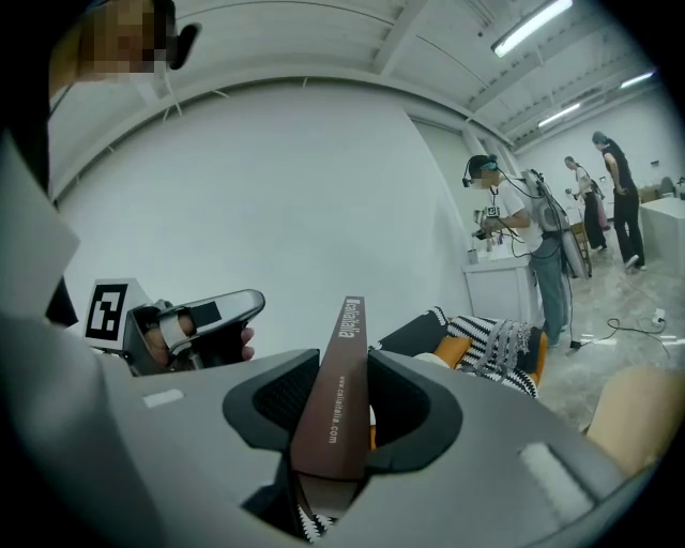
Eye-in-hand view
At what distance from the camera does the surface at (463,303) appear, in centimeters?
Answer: 111
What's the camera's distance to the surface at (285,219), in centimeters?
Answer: 78
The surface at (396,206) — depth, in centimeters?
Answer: 99
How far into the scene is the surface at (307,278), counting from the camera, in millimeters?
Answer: 784
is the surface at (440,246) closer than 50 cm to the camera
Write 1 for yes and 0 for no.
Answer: 0
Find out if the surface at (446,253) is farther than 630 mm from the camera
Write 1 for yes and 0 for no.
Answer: 1
